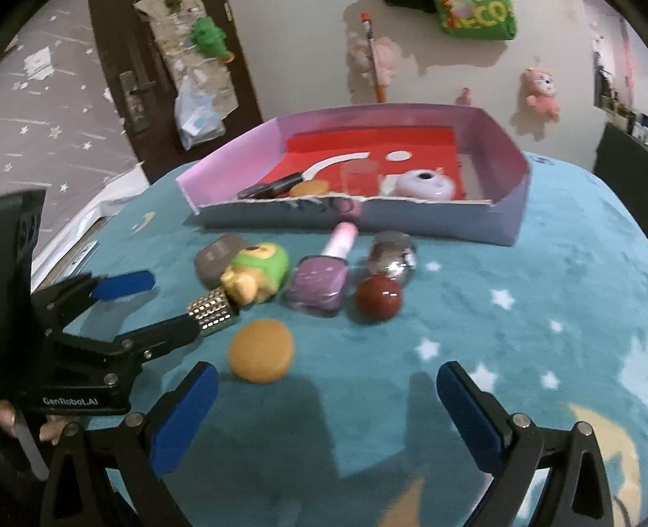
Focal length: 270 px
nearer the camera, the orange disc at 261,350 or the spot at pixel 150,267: The orange disc at 261,350
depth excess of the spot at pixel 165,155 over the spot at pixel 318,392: 699 millimetres
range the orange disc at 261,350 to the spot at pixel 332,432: 55 millimetres
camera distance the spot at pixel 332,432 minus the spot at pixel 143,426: 50 millimetres
